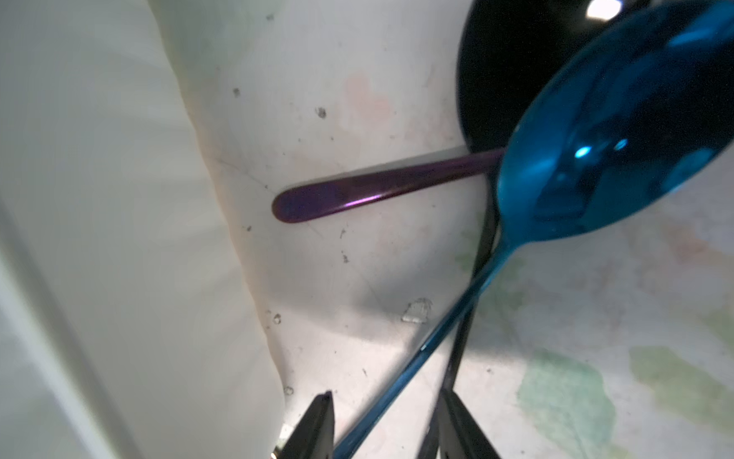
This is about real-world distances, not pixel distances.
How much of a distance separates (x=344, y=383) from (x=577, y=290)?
0.096 m

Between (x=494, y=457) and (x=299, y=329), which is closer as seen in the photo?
(x=494, y=457)

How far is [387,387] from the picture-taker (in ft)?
0.383

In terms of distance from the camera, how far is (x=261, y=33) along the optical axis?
0.303 feet

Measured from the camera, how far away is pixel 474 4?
77mm

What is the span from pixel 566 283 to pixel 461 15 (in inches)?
3.28

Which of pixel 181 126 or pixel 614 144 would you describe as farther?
pixel 181 126

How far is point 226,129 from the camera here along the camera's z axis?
0.338 ft

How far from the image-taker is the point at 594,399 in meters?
0.098

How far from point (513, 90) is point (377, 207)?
0.168 ft

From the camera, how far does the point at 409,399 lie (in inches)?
4.58

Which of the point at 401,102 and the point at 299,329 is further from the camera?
the point at 299,329

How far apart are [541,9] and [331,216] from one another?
0.082 metres

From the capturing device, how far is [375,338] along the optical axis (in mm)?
112

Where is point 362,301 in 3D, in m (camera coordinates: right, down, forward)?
(-0.001, 0.027, 0.109)

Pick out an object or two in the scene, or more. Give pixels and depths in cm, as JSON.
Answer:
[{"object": "black spoon", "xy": [516, 61], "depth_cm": 7.7}, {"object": "purple handle", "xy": [365, 191], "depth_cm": 9.7}, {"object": "blue spoon", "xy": [625, 115], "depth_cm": 5.9}]

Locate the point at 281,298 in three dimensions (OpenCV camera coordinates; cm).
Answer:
(-3.5, 2.7, 11.7)

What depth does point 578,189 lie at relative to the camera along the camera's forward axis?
6.7cm
